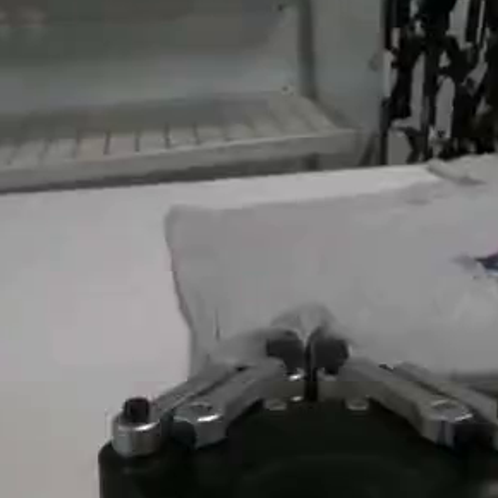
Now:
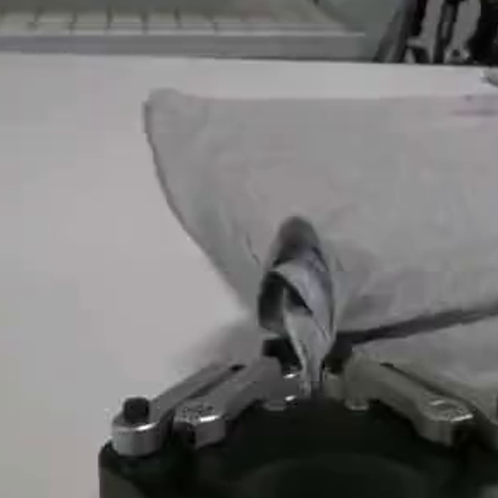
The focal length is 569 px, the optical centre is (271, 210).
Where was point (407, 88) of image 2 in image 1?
[373, 191]
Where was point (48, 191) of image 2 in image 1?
[106, 307]
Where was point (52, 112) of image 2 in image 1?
[101, 242]
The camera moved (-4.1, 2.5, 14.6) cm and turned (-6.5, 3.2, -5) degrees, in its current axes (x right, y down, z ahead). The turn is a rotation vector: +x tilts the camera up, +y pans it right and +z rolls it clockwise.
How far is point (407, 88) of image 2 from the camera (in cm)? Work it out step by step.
Same point in image 1: (373, 191)
Lens distortion: small
With the camera's turn undone = (373, 191) rotated by (6.5, -3.2, 5) degrees = (345, 134)
Parallax in x = 345 - 407 = -62 px
Pixels from centre = 345 - 271 = 74 px
Depth = (focal length × move right - pixels from centre × move ahead) / parallax = (569 × (-4.1) - 74 × 14.6) / (-62) = (-2332.9 - 1080.4) / (-62) = -3413.3 / (-62) = 55.1 cm
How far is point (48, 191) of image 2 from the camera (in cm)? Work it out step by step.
Same point in image 1: (106, 307)
Lens distortion: small
With the camera's turn undone = (106, 307) rotated by (6.5, -3.2, 5) degrees = (68, 227)
Parallax in y = 227 - 191 = 36 px
Pixels from centre = 227 - 210 = 17 px
Depth = (focal length × move down - pixels from centre × move ahead) / parallax = (569 × 2.5 - 17 × 14.6) / 36 = (1422.5 - 248.2) / 36 = 1174.3 / 36 = 32.6 cm
